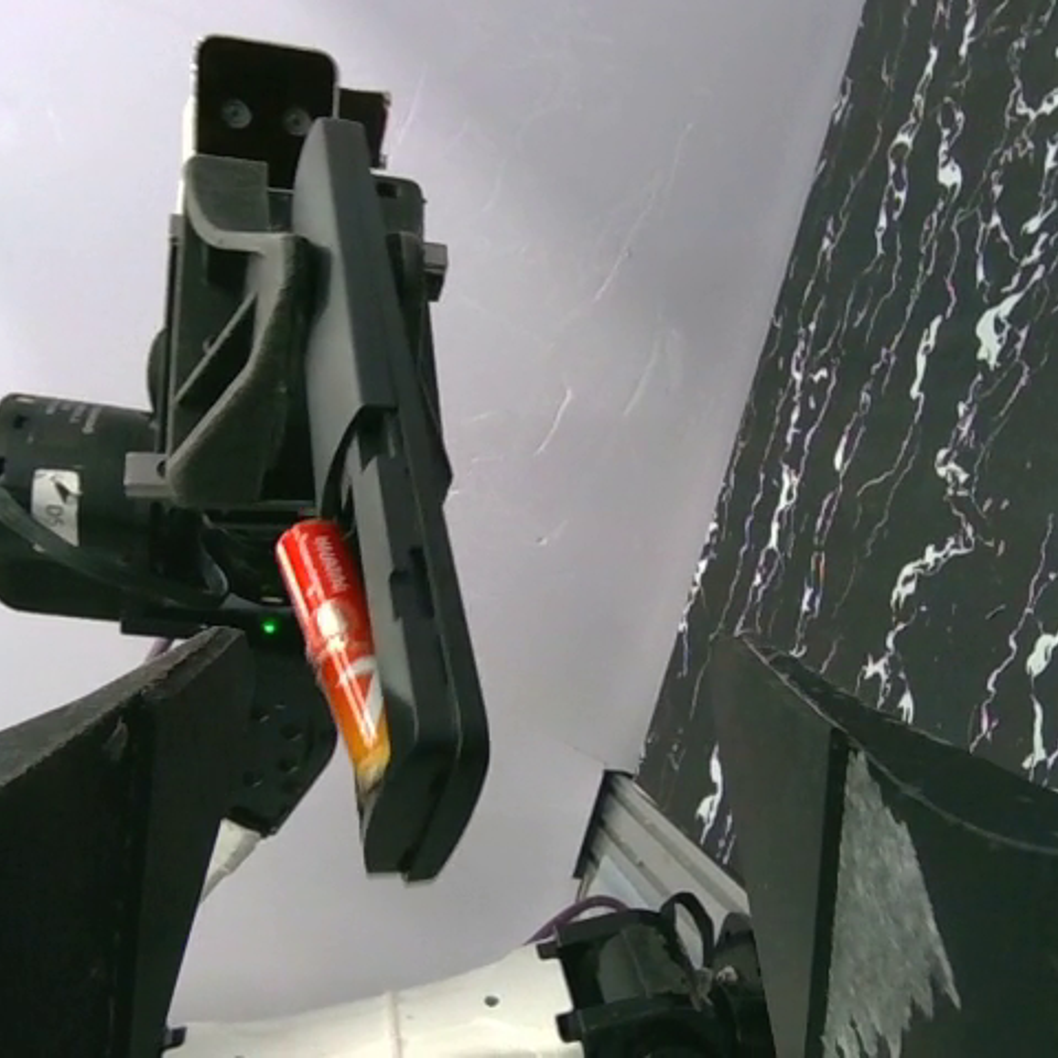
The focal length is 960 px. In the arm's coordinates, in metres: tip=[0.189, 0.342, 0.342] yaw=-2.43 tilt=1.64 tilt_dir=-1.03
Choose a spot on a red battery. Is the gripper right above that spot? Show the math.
Red battery: pixel (314, 545)
Going straight down, the gripper lands at: (475, 651)
Error right in the image ~ 0.009 m, after correcting for the viewing angle (in raw pixels, the point is left of the landing spot)
Error up in the image ~ 0.003 m
Image right, in the arm's axes = (cos(yaw), sin(yaw)) = (cos(-2.43), sin(-2.43)) = (-0.757, -0.653)
Image up, in the arm's axes = (-sin(yaw), cos(yaw)) = (0.653, -0.757)
Move = error right * image right + error up * image up = 0.009 * (-0.757, -0.653) + 0.003 * (0.653, -0.757) = (-0.005, -0.008) m
Goal = tip + move = (0.189, 0.342) + (-0.005, -0.008) = (0.184, 0.334) m
Length of the move = sqrt((-0.005)**2 + (-0.008)**2) = 0.009 m
Lined up (within 0.02 m)? 0.009 < 0.02, so yes
